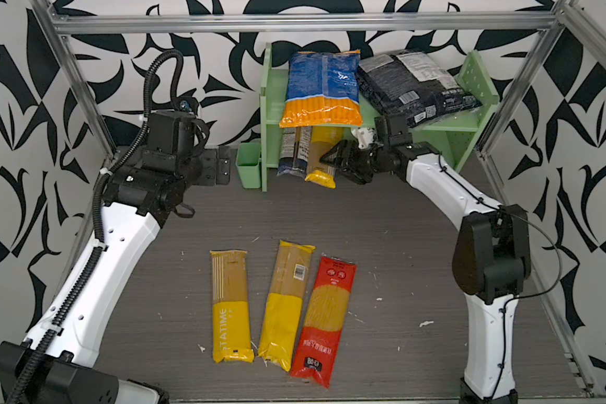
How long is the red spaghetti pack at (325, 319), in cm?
28.1
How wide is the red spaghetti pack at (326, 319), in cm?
8.8
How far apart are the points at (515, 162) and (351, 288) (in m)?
0.615
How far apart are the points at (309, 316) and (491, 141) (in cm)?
81.4
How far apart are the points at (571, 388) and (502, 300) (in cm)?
42.6
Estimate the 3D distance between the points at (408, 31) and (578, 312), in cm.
77.2
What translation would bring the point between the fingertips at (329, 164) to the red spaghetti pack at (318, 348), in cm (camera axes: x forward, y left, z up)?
-15.3, 4.1, -39.0
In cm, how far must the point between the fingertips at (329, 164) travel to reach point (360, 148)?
10.3
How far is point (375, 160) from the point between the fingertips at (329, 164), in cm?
14.5
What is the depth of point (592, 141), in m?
0.854
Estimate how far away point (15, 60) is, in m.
0.840
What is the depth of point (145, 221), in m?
0.479
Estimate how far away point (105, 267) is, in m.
0.446
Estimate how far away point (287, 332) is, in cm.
83.9
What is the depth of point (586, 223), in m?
0.867
